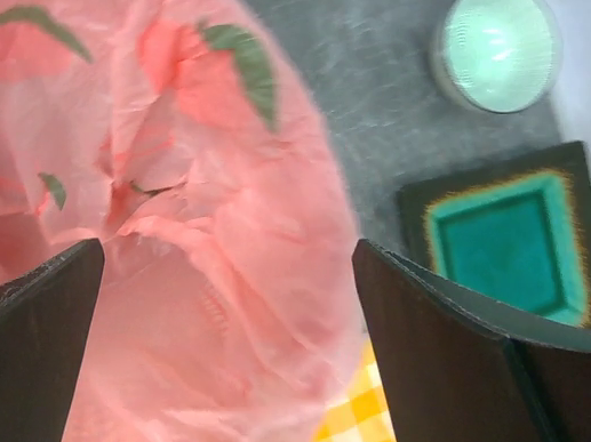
Please say if the square green plate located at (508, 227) is on the left or right of the tool.
Answer:
right
Quick one: fingertip distance to the pink bag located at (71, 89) (centimetres)? Leave out the unit.
Answer:
14.3
From this vantage point, how far off is the square green plate (centimetres)? Leave out the unit.
Answer:
42.7
